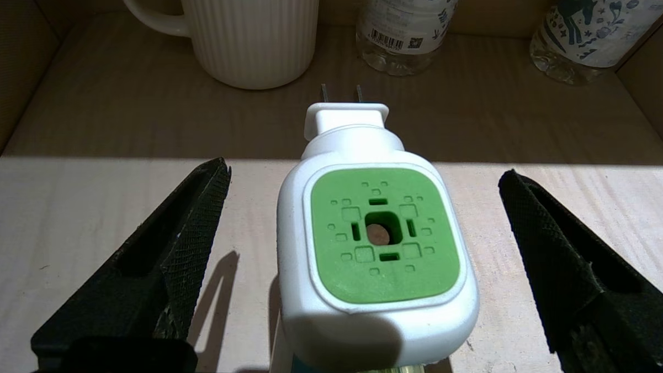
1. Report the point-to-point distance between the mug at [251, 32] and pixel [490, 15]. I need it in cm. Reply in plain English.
22.3cm or so.
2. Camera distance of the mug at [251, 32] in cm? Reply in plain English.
23.2cm or so.
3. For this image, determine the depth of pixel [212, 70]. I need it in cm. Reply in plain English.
The camera is 26.1cm from pixel [212, 70].
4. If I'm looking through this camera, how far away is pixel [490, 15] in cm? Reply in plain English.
Its depth is about 32.1cm.
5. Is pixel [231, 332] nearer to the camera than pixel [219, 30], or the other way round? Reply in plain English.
I'd say pixel [231, 332].
